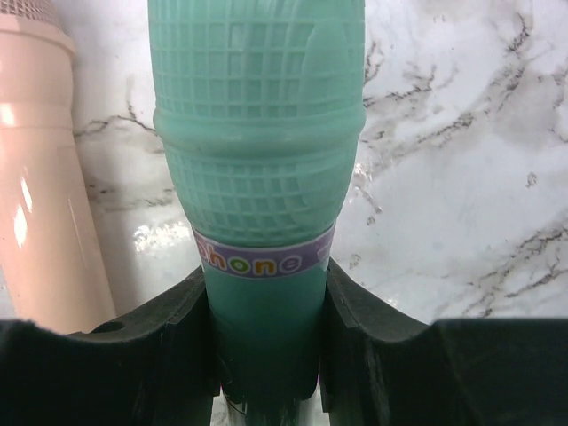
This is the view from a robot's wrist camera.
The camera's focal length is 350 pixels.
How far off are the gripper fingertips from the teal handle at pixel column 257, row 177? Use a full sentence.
The gap between the jaw tips and the teal handle at pixel column 257, row 177 is about 85 millimeters.

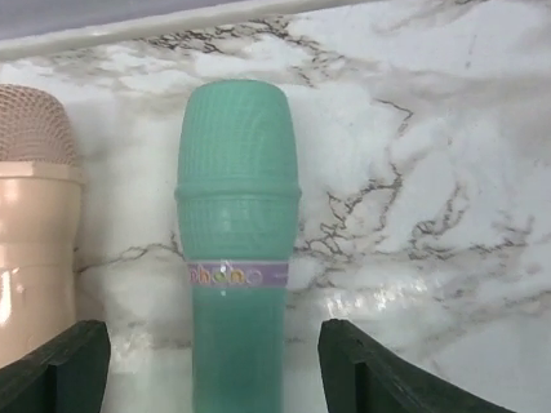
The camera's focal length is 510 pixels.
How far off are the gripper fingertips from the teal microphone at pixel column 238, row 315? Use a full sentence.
The gap between the jaw tips and the teal microphone at pixel column 238, row 315 is about 22 millimeters.

